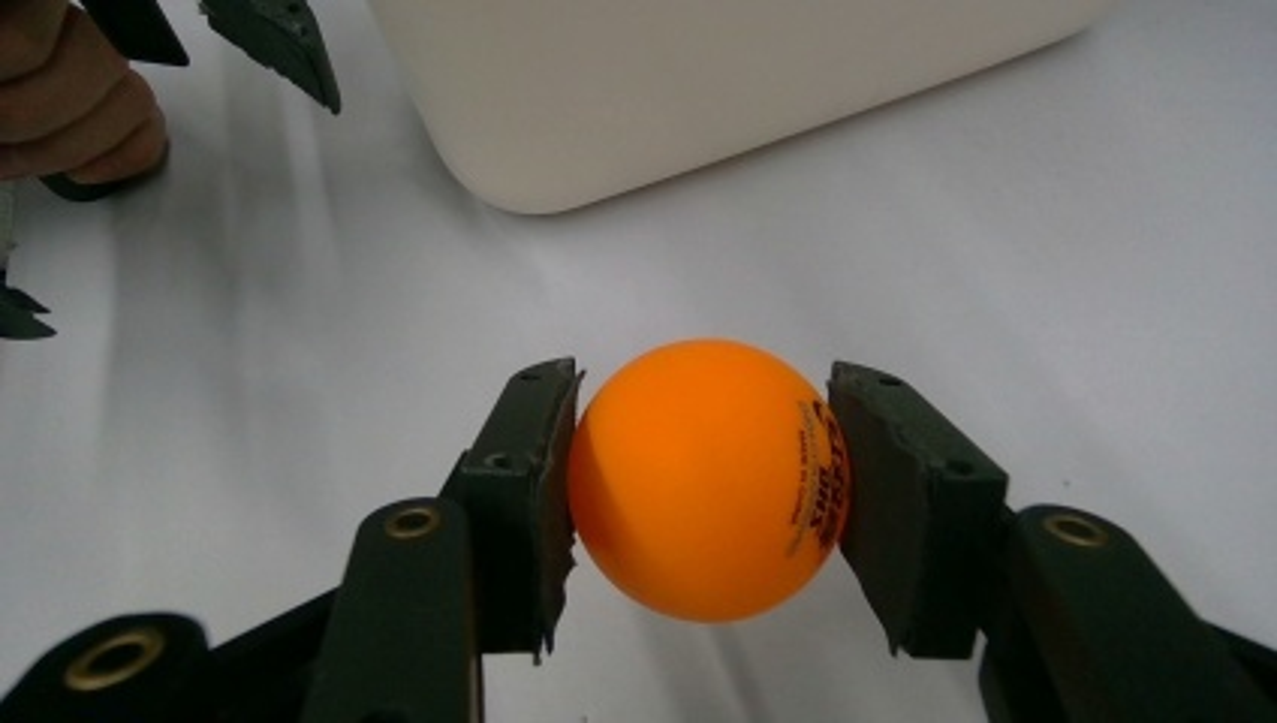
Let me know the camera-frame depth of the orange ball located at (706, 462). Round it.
The camera is 3 inches from the orange ball located at (706, 462).

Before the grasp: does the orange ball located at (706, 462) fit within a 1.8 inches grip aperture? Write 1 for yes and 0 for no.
1

